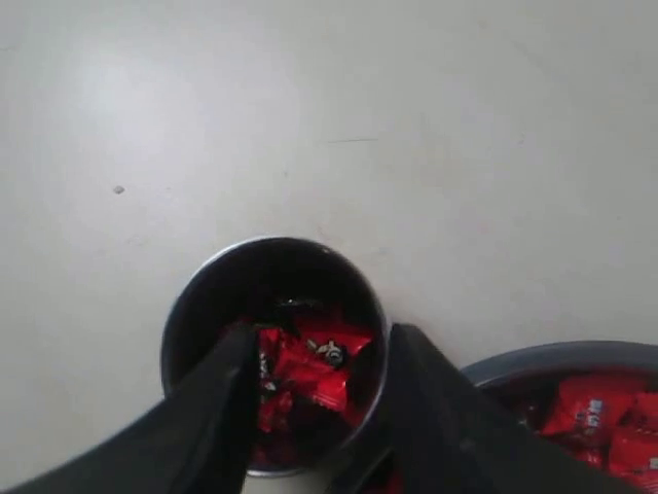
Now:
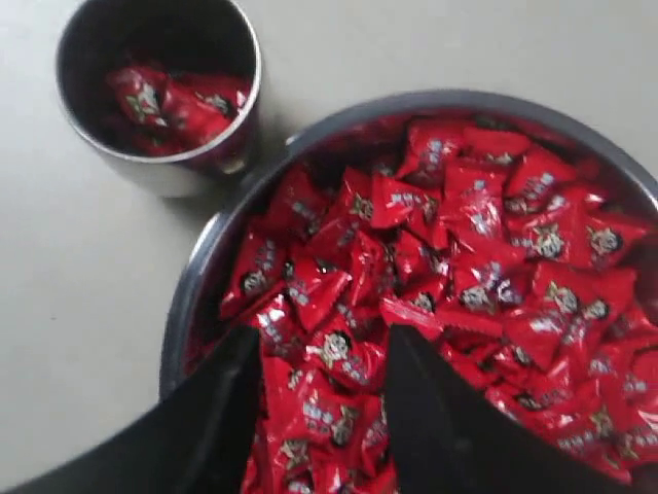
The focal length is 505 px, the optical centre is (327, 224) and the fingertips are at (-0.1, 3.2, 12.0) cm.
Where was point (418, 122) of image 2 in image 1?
[573, 380]
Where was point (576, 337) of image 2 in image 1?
out of view
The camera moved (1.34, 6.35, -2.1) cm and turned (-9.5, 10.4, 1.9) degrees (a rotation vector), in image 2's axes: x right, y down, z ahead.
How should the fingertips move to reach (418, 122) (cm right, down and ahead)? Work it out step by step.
In image 1: (573, 380)
Lens distortion: small
Without the rotation = (573, 380) rotated by (9.5, -10.4, -1.9) degrees = (465, 279)
Disparity in y = 279 - 122 = 157 px
Pixels from centre = 279 - 224 = 55 px
Depth = (focal length * move down - pixels from centre * move ahead) / disparity = (505 * 6.35 - 55 * (-2.1)) / 157 = (3206.75 - (-115.5)) / 157 = 3322.25 / 157 = 21.2 cm
Right of the camera = (x - centre x) * depth / focal length = (418 - 327) * 21.2 / 505 = 3.8 cm
Down from the camera = (y - centre y) * depth / focal length = (122 - 224) * 21.2 / 505 = -4.3 cm
From the fingertips = (right, down, depth) - fingertips = (3.8, -4.3, 21.2) - (-0.1, 3.2, 12.0) = (3.9, -7.5, 9.2) cm
Between the fingers? no
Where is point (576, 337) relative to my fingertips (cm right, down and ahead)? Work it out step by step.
In image 1: out of view, so can't triangulate
Estimated depth: about 21.8 cm
Right of the camera: about 10.6 cm
Down from the camera: about 4.8 cm
From the fingertips = (right, down, depth) - fingertips = (10.6, 4.8, 21.8) - (-0.1, 3.2, 12.0) = (10.7, 1.6, 9.8) cm
Between the fingers? no
